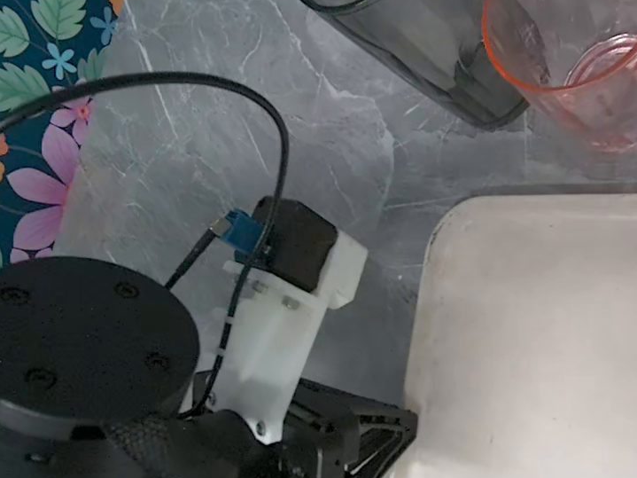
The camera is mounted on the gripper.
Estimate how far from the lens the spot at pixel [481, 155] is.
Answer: Approximately 35.8 centimetres.
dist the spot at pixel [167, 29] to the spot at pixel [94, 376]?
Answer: Approximately 50.5 centimetres.
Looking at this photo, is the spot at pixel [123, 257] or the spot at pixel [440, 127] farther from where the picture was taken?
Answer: The spot at pixel [123, 257].
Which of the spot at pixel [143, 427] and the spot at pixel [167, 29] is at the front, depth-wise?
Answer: The spot at pixel [143, 427].
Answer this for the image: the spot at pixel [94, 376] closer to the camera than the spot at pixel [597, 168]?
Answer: Yes.
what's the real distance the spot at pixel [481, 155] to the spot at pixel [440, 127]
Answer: Approximately 3.8 centimetres.
